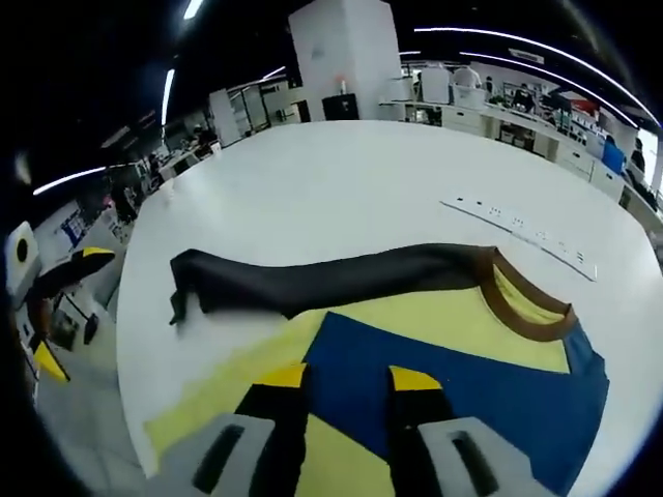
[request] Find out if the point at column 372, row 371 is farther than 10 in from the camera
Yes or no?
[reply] no
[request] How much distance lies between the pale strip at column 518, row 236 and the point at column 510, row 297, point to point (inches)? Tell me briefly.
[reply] My estimate is 5.0 in.
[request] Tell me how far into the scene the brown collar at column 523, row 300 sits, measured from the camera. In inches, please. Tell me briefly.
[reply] About 6.5 in.
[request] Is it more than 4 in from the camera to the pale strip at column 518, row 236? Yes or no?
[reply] yes
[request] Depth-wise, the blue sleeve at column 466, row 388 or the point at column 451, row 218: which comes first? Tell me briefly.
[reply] The blue sleeve at column 466, row 388, it seems.
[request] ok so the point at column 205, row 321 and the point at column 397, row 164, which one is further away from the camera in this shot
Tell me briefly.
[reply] The point at column 397, row 164 is the farther one.
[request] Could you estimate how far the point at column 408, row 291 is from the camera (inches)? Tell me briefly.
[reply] 8.2 in.
